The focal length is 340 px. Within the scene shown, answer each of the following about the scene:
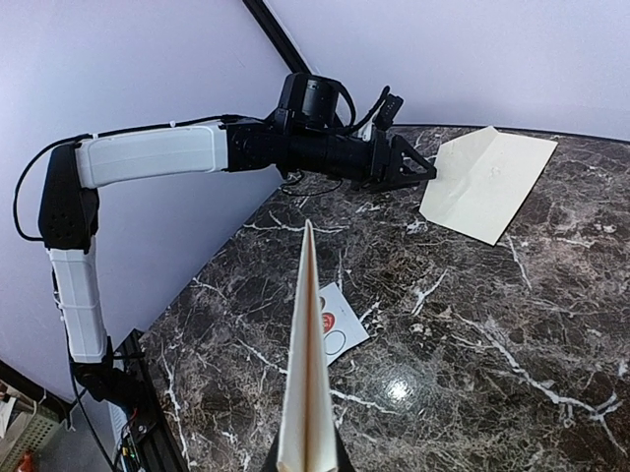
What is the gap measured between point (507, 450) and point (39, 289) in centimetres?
81.0

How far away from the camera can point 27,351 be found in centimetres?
54.5

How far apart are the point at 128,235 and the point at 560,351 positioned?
74.1cm

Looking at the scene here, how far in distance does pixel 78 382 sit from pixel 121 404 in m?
0.091

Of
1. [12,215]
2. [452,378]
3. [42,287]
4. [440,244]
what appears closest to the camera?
[452,378]

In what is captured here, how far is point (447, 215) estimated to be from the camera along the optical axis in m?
0.432

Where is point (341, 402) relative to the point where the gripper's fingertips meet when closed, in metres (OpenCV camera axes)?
(0.038, 0.128, 0.241)

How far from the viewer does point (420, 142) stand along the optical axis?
589 mm

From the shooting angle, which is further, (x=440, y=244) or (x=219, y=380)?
(x=219, y=380)

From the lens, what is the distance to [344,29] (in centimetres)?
59.5

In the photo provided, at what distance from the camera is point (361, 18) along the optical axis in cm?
54.2

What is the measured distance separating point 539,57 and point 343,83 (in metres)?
0.460

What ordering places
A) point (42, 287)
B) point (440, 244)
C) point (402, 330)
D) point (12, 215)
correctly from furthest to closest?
point (42, 287)
point (12, 215)
point (440, 244)
point (402, 330)

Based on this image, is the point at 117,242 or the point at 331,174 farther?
the point at 117,242

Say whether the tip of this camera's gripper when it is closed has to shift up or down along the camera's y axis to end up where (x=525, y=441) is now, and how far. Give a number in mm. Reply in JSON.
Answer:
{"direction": "down", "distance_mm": 121}

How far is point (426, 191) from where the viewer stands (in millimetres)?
455

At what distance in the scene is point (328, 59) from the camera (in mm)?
699

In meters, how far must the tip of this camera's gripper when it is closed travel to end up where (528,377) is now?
0.263

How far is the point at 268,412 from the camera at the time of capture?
371mm

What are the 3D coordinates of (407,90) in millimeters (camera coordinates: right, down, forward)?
(206, -296, 620)

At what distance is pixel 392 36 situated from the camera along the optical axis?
0.533 meters

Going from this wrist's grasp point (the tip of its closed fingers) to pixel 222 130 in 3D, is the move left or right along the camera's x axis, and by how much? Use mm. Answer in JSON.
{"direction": "left", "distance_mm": 93}

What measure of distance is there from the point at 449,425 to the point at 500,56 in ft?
1.672

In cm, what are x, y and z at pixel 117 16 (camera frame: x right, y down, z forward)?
(-38.5, -45.2, 51.5)

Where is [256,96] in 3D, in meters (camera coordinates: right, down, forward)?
(-0.116, -0.330, 0.744)

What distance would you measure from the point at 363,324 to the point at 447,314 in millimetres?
102

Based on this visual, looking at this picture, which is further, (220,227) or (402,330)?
(220,227)
